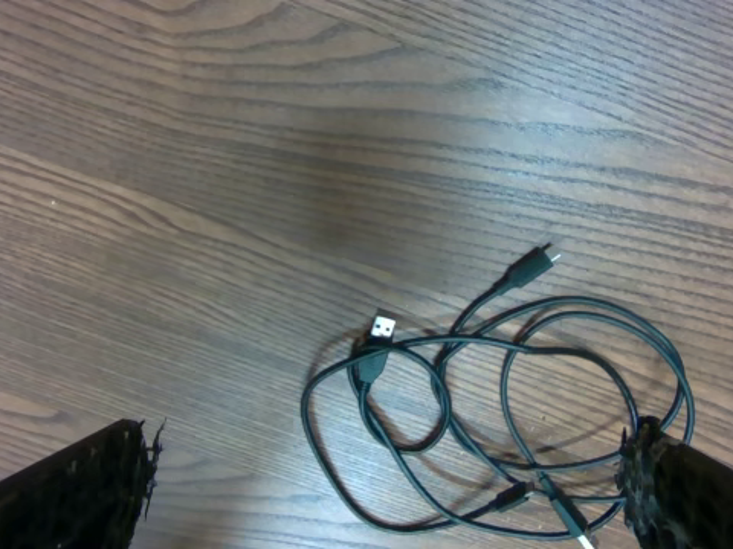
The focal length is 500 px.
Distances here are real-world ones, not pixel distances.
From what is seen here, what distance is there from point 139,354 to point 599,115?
0.997 ft

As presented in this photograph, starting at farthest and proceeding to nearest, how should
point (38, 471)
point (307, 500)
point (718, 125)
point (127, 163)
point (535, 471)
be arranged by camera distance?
point (307, 500) > point (535, 471) > point (127, 163) > point (718, 125) > point (38, 471)

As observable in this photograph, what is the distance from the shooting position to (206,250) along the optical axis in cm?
29.6

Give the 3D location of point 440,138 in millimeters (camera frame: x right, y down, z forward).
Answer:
(40, -73, 264)

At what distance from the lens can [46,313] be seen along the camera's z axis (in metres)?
0.32

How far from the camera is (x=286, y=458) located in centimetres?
33.0

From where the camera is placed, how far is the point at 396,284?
289 mm

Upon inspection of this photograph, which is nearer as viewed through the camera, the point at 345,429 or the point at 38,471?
the point at 38,471

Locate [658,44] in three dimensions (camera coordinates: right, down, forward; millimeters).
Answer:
(147, -116, 240)

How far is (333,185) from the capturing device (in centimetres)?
27.7

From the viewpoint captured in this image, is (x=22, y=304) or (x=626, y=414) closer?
(x=626, y=414)

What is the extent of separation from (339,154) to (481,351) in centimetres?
14.1

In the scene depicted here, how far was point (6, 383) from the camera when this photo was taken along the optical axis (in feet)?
1.10

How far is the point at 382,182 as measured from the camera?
0.27 meters

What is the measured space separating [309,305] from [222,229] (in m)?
0.07

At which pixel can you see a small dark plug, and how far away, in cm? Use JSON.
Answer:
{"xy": [536, 263], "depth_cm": 27.1}

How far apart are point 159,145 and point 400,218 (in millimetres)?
140

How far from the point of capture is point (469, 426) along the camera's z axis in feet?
1.02

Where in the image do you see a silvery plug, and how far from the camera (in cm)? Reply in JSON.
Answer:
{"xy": [382, 327], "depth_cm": 29.4}
